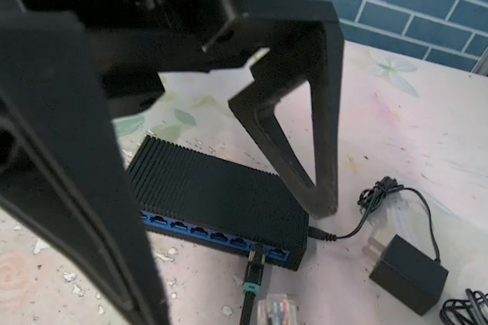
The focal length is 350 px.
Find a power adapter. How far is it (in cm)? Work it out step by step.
Location: (407, 273)
Edges: (396, 298), (425, 255)
Span in pixels = sqrt((425 - 396)^2 + (298 - 255)^2) = 52 px
Real span ≈ 4.0 cm
Depth = focal length * real span / span in pixels = 350 * 4.0 / 52 = 26.9 cm
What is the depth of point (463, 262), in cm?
33.0
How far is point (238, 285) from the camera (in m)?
0.26
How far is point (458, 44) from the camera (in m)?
0.66
